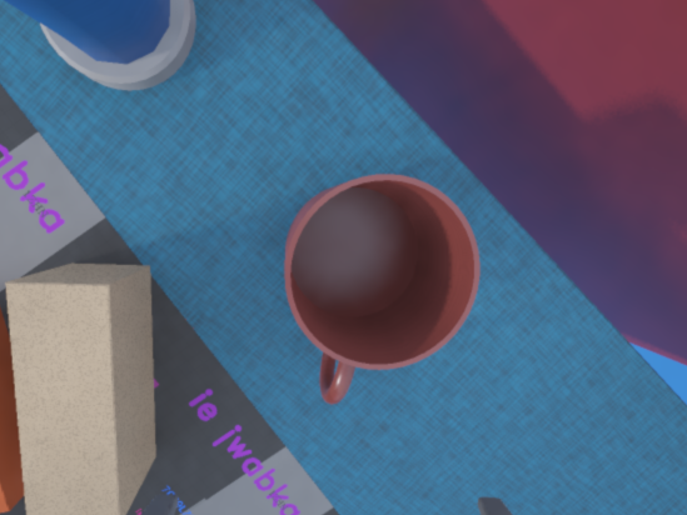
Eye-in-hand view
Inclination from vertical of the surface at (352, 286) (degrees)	90
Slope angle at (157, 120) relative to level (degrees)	0
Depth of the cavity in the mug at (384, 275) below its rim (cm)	10.2
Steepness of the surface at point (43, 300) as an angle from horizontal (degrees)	0
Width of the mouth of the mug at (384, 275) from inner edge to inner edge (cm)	9.4
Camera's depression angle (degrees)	80
